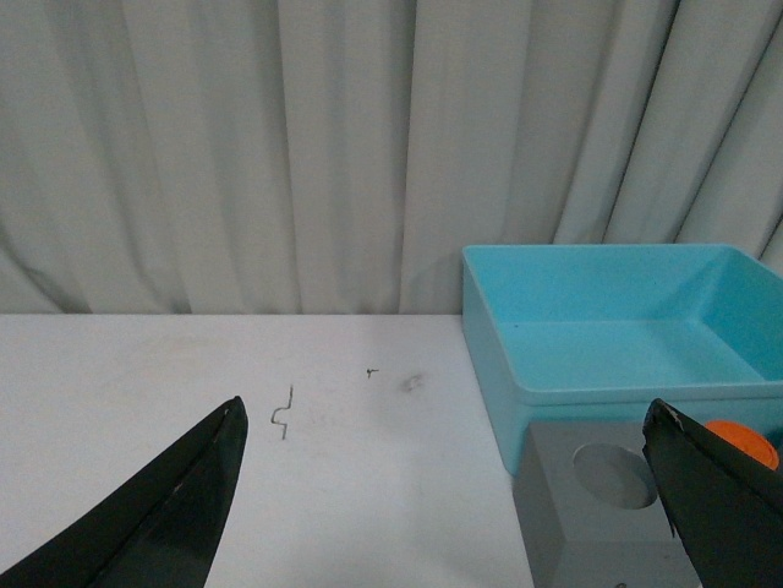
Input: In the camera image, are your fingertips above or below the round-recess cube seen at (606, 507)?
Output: above
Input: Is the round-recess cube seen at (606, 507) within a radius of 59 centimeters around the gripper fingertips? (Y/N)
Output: Y
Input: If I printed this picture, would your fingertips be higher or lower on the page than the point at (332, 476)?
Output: higher
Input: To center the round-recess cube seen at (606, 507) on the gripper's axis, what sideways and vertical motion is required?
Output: 11.7 centimeters right and 17.7 centimeters down
